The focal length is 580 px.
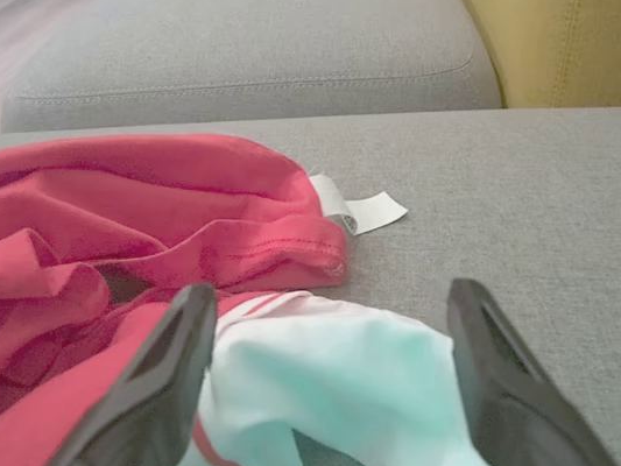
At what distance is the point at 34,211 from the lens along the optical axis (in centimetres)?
21.6

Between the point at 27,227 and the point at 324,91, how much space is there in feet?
1.393

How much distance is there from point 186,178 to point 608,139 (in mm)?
269

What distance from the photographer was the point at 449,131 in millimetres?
389

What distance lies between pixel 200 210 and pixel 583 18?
15.96 inches

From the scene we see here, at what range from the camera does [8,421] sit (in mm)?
168

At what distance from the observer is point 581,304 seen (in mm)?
241

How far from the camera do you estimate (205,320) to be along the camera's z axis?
100 mm

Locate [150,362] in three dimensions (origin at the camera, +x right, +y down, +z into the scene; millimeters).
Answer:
(-25, 20, 89)

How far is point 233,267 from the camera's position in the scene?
0.239 metres

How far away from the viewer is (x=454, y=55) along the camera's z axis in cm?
60.7

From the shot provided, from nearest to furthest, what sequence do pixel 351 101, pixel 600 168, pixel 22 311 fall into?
pixel 22 311 < pixel 600 168 < pixel 351 101

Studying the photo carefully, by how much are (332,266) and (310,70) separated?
0.394 meters

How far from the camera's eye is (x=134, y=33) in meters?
0.674

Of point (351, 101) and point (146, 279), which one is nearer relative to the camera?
point (146, 279)

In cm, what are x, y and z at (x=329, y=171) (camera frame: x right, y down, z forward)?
(1.1, -3.7, 34.6)

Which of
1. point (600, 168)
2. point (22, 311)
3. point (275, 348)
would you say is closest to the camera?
point (275, 348)

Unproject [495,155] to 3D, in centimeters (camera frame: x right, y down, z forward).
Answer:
(11.4, -4.7, 35.1)

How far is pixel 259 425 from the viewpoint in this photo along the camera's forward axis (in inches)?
6.50

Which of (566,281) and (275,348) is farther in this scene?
(566,281)

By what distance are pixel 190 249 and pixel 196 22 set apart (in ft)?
1.677

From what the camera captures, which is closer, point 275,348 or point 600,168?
point 275,348

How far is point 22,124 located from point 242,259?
0.502 metres
